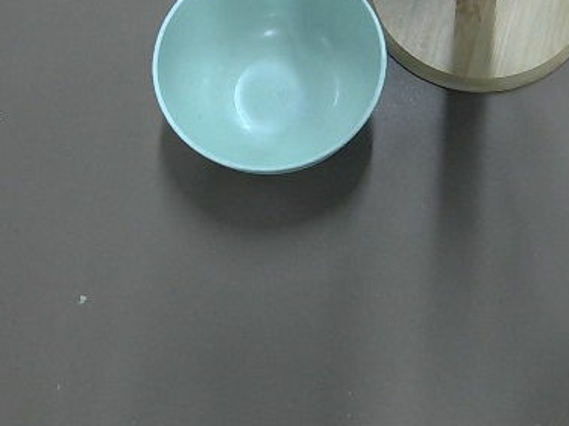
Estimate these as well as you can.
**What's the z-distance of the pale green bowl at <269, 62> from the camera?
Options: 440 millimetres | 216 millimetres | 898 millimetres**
440 millimetres

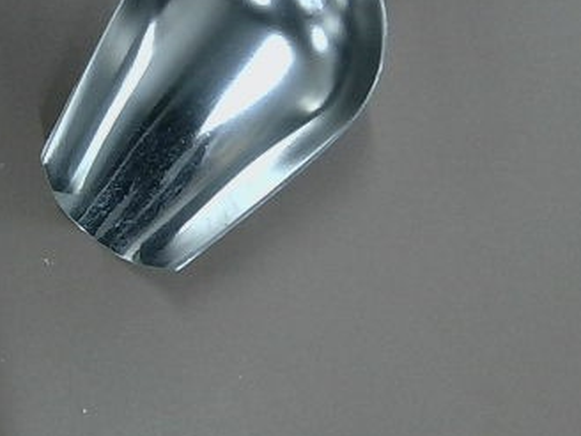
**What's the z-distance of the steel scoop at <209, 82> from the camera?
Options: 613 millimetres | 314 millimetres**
314 millimetres

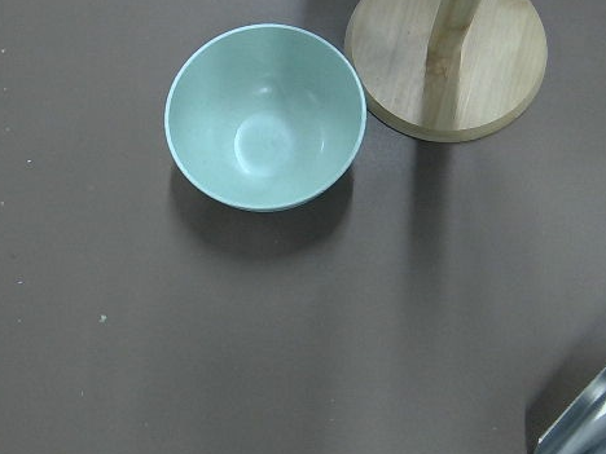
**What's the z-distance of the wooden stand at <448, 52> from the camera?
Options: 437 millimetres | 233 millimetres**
437 millimetres

